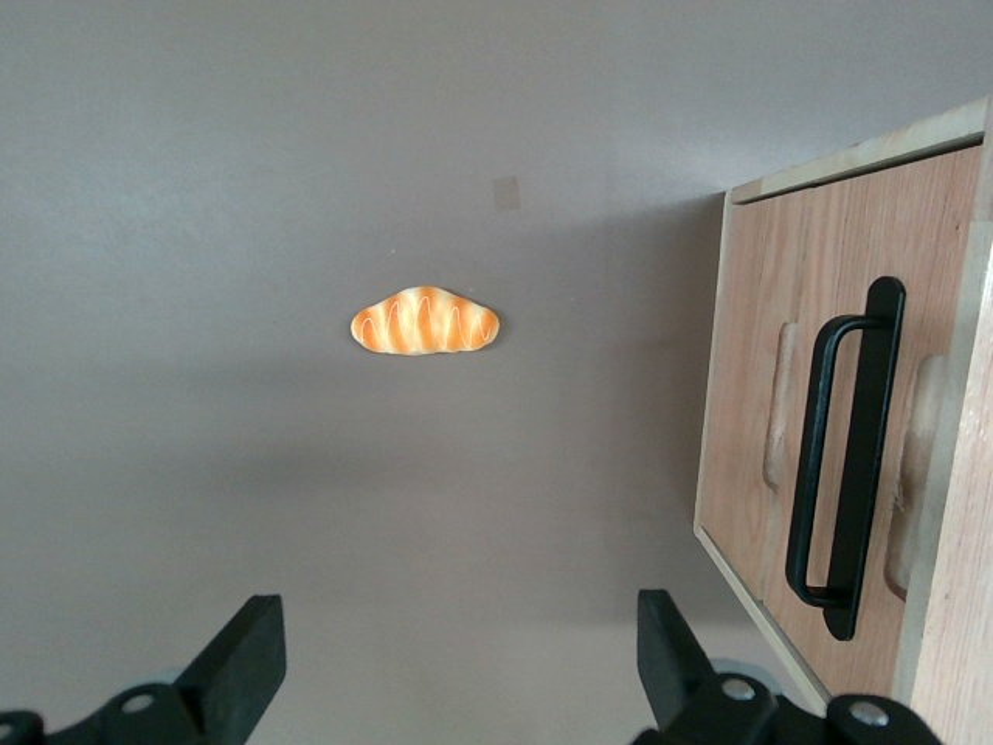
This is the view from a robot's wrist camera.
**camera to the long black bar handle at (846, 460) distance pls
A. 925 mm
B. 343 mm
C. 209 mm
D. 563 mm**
B. 343 mm

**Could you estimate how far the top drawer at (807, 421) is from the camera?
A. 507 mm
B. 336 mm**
B. 336 mm

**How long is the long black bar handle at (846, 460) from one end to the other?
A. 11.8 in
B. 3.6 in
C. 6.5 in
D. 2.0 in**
C. 6.5 in

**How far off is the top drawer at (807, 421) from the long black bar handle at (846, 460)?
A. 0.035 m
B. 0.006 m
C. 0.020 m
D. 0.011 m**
A. 0.035 m

